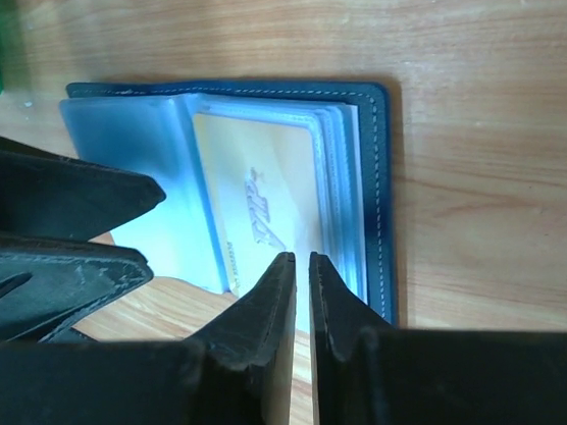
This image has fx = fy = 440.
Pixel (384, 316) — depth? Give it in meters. The depth is 0.158m.
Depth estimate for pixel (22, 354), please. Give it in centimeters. 3.4cm, roughly.
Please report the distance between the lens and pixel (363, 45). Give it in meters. Maybe 0.123m.
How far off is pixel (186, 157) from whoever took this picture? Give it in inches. Approximately 6.9in.
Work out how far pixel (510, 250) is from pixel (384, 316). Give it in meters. Estimated: 0.052m.
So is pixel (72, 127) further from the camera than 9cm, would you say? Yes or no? Yes
